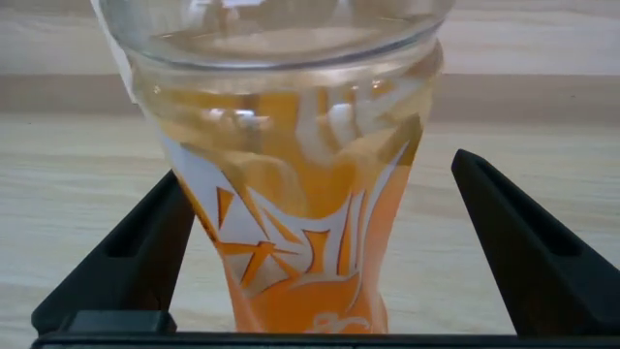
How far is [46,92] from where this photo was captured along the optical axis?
0.49 meters

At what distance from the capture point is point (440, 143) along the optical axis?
0.31 metres

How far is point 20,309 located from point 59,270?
29 millimetres

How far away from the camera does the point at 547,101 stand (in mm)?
360

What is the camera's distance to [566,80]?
0.39m

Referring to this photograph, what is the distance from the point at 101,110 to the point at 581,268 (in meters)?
0.50

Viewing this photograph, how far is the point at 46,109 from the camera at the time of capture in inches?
17.48

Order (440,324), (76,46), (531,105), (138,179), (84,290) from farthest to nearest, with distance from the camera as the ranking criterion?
1. (76,46)
2. (531,105)
3. (138,179)
4. (440,324)
5. (84,290)

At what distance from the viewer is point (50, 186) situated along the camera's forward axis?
0.30 m

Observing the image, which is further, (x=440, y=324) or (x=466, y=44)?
(x=466, y=44)

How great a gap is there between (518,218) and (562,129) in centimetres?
31.2

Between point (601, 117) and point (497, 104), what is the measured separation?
98 millimetres

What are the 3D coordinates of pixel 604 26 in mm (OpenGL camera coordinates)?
(349, 172, -367)

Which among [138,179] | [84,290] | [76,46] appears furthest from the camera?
[76,46]

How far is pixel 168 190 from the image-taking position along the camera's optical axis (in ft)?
0.32

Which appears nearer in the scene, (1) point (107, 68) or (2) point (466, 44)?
(2) point (466, 44)

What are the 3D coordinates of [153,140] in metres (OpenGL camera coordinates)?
(-0.172, 0.037, -0.353)

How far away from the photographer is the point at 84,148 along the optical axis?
35.1cm

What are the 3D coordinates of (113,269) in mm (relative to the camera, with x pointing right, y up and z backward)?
(-45, -22, -73)

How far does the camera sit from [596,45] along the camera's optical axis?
1.251 feet

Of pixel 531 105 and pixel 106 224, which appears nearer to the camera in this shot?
pixel 106 224

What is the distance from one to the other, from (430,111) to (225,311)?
295mm

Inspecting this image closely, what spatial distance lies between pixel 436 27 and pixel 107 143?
16.55 inches
